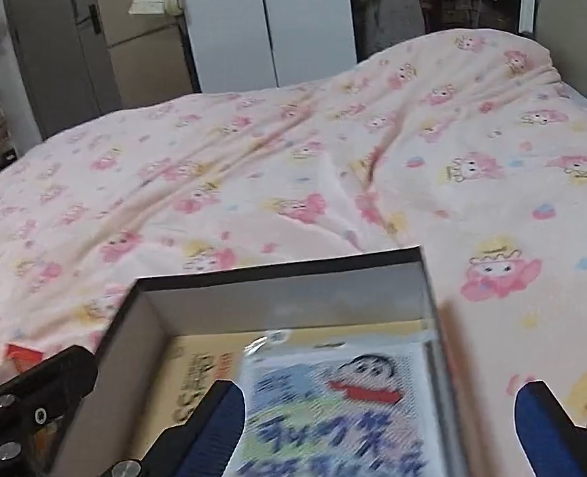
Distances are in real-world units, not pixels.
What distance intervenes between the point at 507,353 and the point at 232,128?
0.811m

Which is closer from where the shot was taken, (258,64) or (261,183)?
(261,183)

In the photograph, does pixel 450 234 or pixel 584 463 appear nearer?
pixel 584 463

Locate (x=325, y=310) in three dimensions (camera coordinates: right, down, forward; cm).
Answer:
(3.1, 7.1, 41.0)

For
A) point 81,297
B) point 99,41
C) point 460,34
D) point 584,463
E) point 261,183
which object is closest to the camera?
point 584,463

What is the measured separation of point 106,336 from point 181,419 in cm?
10.4

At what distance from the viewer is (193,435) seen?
89mm

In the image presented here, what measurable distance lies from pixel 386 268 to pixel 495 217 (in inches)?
7.37

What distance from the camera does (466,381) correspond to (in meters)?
0.319

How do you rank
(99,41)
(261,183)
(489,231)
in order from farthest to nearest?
1. (99,41)
2. (261,183)
3. (489,231)

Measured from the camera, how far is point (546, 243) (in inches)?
15.14

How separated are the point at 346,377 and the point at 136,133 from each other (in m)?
0.966

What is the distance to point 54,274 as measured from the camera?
2.086ft

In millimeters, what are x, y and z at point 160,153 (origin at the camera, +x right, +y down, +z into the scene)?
(-318, -201, 948)

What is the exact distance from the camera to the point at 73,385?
0.135 m

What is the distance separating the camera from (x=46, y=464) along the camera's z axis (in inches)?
9.48

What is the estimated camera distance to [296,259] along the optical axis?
539 mm

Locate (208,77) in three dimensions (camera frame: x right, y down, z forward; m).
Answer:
(-0.438, -0.780, 1.933)

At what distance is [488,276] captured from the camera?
399 mm

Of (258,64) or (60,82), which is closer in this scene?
(258,64)

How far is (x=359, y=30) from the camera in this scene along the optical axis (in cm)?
176.6

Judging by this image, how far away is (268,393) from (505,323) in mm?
225

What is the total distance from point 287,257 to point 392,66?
2.273 ft
